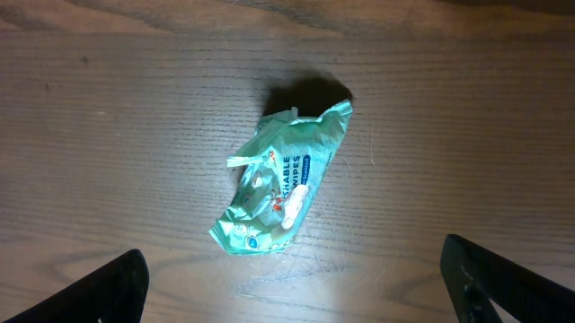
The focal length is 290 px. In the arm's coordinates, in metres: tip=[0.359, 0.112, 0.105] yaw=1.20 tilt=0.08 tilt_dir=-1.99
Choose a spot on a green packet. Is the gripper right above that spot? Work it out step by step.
Green packet: at (286, 155)
Going straight down, the gripper lands at: (296, 166)
Offset right in the image ~ -0.007 m
Offset up in the image ~ 0.006 m
Image right, in the arm's axes = (cos(yaw), sin(yaw)) = (cos(1.20), sin(1.20)) = (0.362, 0.932)
Image up, in the arm's axes = (-sin(yaw), cos(yaw)) = (-0.932, 0.362)
Move = offset right * image right + offset up * image up = -0.007 * (0.362, 0.932) + 0.006 * (-0.932, 0.362) = (-0.008, -0.004) m
Goal = tip + move = (0.359, 0.112) + (-0.008, -0.004) = (0.351, 0.108) m
Distance to move = sqrt((-0.008)**2 + (-0.004)**2) = 0.009 m
Lined up (within 0.02 m)? 0.009 < 0.02, so yes
